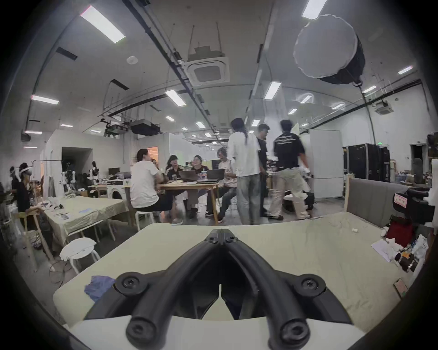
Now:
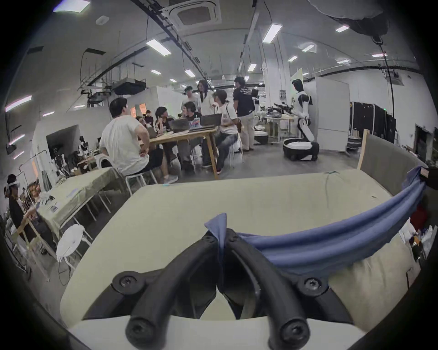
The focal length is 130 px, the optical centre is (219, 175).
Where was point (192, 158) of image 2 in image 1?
[197, 206]
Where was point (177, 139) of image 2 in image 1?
[185, 188]
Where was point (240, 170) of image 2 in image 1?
[240, 219]
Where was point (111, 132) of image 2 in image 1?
[132, 171]
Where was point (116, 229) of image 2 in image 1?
[129, 250]
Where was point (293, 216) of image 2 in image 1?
[274, 252]
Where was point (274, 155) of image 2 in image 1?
[273, 206]
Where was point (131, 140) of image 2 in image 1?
[148, 182]
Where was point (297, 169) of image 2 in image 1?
[292, 218]
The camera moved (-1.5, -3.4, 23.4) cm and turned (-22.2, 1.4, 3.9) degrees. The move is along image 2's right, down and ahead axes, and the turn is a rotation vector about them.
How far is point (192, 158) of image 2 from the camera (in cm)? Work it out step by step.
In image 1: (197, 206)
Lens distortion: small
Corrected for the turn = (197, 206) rotated by (22.2, -1.4, -3.9) degrees = (195, 156)
Disparity in x = 195 − 192 = 3 px, too small to triangulate
Depth ≈ 222.9 cm
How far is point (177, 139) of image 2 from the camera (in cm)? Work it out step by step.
In image 1: (185, 188)
Lens distortion: small
Corrected for the turn = (185, 188) rotated by (22.2, -1.4, -3.9) degrees = (180, 139)
Disparity in x = 180 − 177 = 3 px, too small to triangulate
Depth ≈ 150.2 cm
